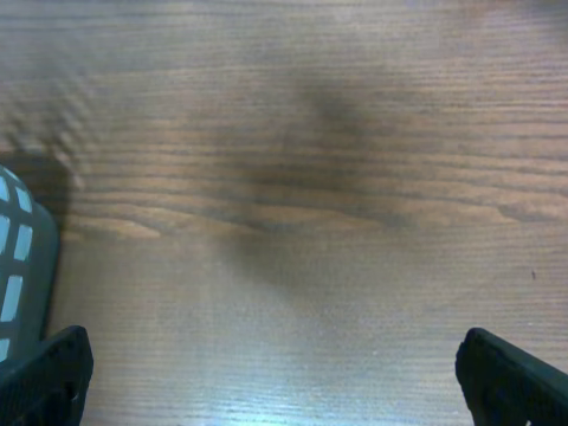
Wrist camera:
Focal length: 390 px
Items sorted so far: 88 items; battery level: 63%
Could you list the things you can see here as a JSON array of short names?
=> ["wooden surface", "dark green-grey object with rows of pale openings", "two black gripper fingertips"]
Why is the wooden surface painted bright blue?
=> It isn't blue; the wooden surface is brown with a visible grain.
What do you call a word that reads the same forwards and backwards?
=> A word that reads the same both ways is called a palindrome.
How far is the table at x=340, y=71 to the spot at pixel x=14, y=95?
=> 10.7 in
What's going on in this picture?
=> A camera looks down at a mostly bare brown wooden surface, with dark gripper tips in the lower corners and part of a slotted dark object at the left edge.
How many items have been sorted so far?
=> So far, 88 items have been sorted.
